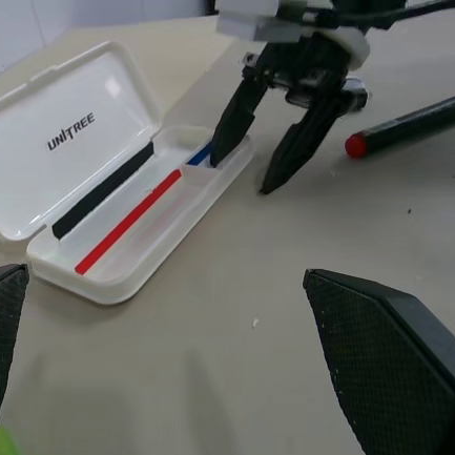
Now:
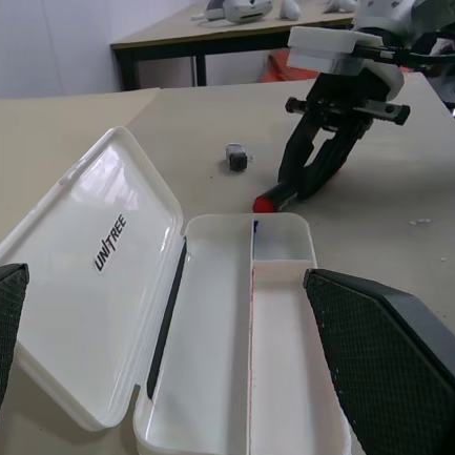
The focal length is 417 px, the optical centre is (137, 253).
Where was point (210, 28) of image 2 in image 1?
out of view
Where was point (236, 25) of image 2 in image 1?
out of view
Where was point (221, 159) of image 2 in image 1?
hidden
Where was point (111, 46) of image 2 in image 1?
out of view
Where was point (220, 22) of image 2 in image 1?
out of view
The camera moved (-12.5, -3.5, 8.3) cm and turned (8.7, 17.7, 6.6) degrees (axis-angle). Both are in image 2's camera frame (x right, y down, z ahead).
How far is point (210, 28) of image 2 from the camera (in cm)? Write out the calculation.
In image 1: out of view, so can't triangulate
Depth ≈ 114.4 cm
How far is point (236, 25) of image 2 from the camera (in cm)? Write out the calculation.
In image 1: out of view, so can't triangulate
Depth ≈ 110.7 cm
